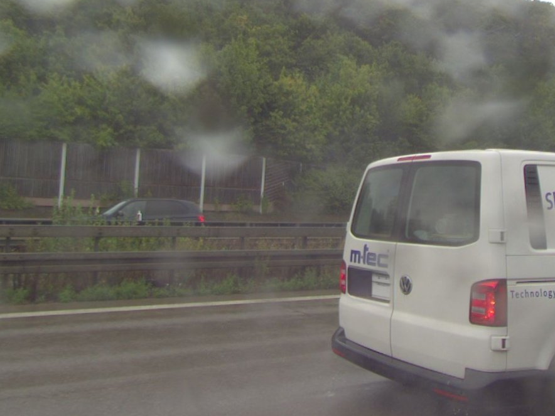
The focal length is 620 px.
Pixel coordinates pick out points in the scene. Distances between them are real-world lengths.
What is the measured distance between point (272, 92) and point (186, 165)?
8055 mm

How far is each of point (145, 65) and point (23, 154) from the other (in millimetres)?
8854

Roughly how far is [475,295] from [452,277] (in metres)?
0.18

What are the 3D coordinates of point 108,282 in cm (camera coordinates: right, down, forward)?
(-270, 115, 1004)

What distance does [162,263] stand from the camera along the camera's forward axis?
1096 cm

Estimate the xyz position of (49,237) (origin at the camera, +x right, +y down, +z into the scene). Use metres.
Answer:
(-4.27, 0.53, 11.82)

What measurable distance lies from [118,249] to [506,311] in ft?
25.4

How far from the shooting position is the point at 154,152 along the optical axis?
36.2 metres

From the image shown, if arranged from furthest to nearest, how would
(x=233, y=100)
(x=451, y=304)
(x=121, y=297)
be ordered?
(x=233, y=100) > (x=121, y=297) > (x=451, y=304)

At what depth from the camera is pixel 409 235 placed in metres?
3.46

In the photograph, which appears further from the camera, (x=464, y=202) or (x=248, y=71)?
(x=248, y=71)

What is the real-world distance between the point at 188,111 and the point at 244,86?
4.40 meters

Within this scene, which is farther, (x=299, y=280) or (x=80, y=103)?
(x=80, y=103)

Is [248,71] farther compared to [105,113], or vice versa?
[248,71]

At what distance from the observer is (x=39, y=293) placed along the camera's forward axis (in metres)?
9.64

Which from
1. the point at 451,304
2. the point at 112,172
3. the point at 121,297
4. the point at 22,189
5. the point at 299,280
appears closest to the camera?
the point at 299,280

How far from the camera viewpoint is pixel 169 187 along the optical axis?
120 ft

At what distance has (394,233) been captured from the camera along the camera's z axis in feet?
11.1

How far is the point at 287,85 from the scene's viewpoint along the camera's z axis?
41100 mm

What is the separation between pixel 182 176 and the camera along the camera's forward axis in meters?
37.0

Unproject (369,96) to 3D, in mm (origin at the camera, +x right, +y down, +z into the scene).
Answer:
(6836, -7954, 45505)

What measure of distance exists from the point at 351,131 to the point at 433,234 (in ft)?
140

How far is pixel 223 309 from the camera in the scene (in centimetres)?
1106
